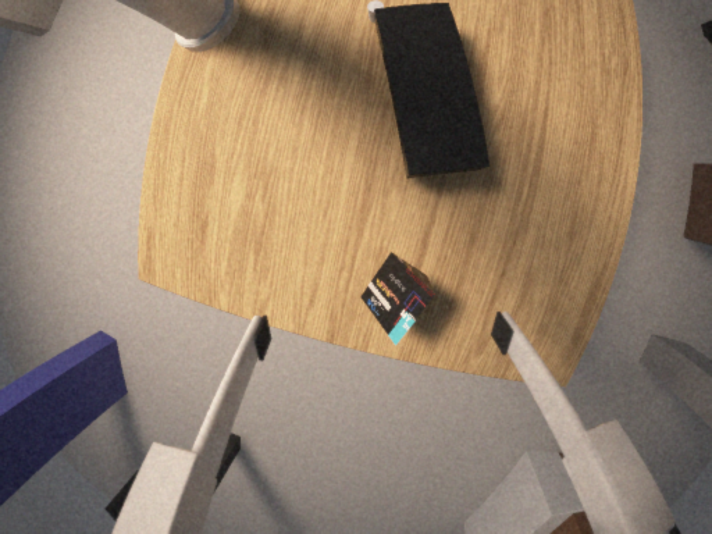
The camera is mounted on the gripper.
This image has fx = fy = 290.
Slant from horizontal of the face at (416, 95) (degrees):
0
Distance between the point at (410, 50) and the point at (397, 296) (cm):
22.7
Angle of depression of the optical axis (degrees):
75
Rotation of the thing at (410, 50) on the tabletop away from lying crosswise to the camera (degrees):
81
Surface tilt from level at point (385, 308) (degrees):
53
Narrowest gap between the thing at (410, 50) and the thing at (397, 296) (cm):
7.5
